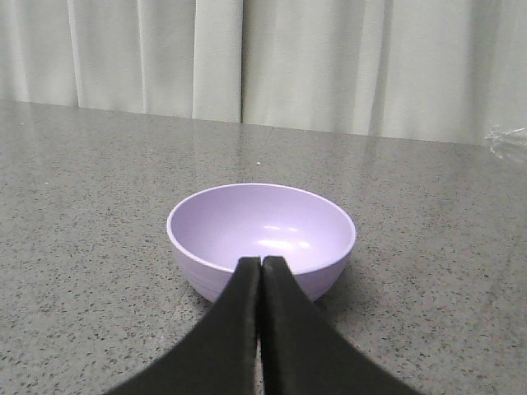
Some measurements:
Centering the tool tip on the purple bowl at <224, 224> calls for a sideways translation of 3 cm to the left.
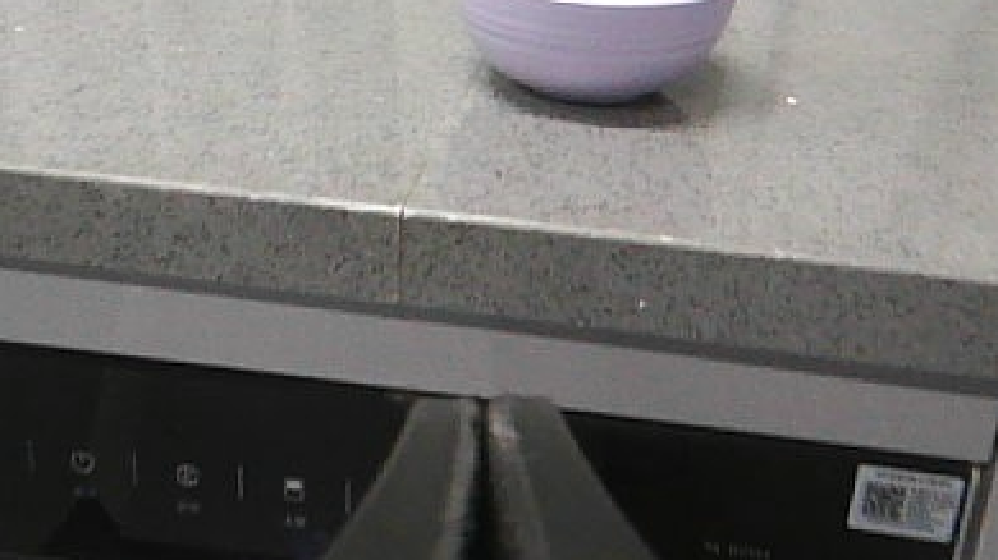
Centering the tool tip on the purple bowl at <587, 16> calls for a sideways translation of 5 cm to the right.
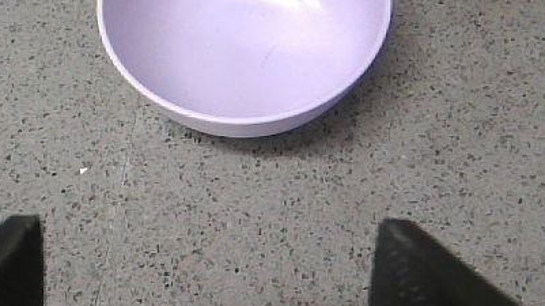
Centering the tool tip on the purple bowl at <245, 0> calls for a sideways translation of 2 cm to the right.
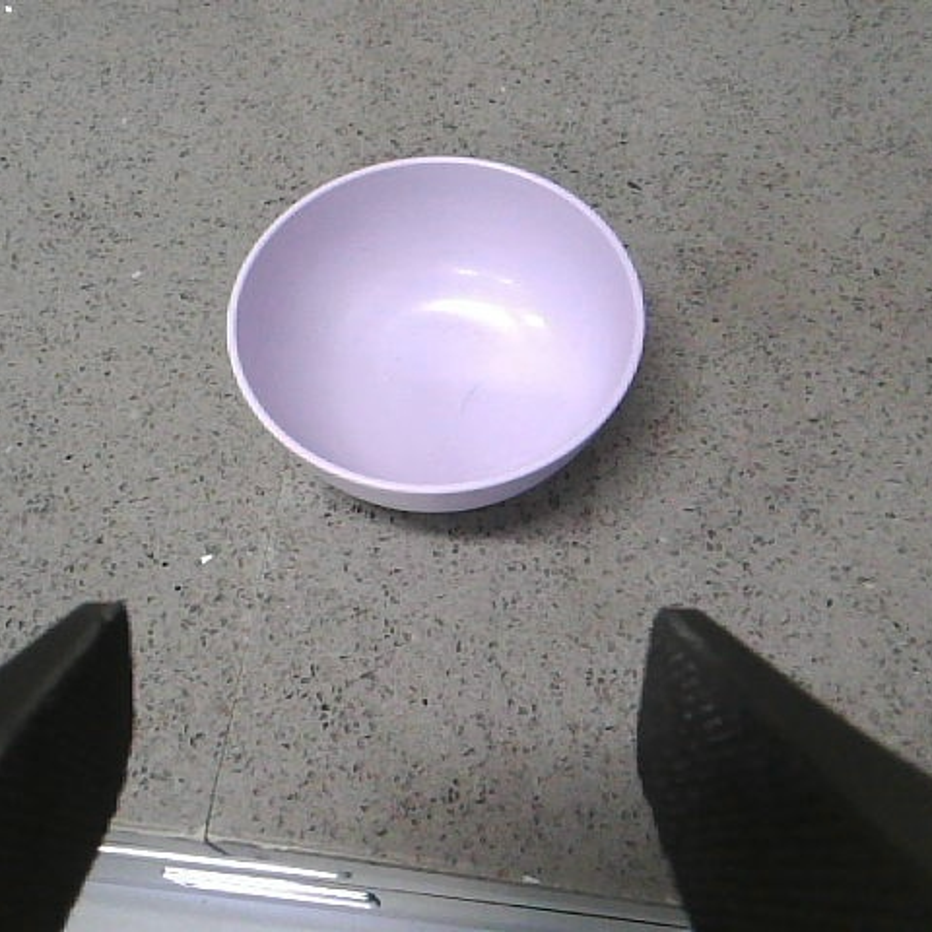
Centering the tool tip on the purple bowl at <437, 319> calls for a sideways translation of 2 cm to the right.
